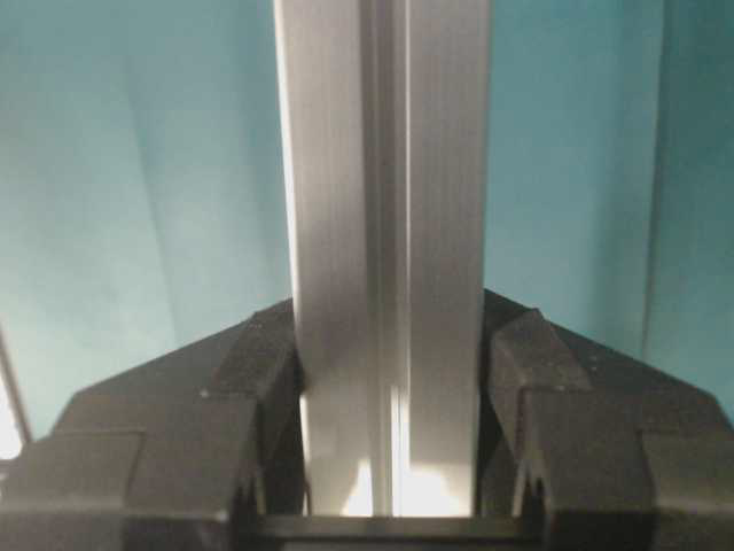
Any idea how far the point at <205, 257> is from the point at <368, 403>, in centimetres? 41.6 centimetres
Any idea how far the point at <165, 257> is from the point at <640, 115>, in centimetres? 32.7 centimetres
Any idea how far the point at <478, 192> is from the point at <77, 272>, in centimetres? 47.5 centimetres
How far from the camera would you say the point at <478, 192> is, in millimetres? 107 millimetres
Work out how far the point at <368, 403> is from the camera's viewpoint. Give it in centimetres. 11.8 centimetres
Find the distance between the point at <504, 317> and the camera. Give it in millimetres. 121 millimetres
